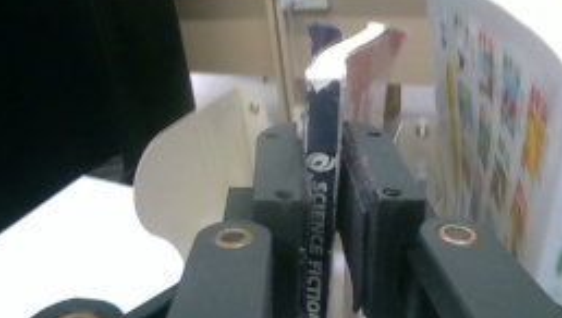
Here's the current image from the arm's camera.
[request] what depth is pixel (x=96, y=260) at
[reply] Around 48.3 cm.
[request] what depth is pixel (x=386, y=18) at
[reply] Around 148.2 cm.
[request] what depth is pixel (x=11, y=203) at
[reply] Around 141.2 cm.
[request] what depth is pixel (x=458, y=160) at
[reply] Around 29.3 cm.
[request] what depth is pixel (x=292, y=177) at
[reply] Around 8.9 cm.
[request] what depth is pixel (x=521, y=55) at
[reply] Around 16.4 cm.
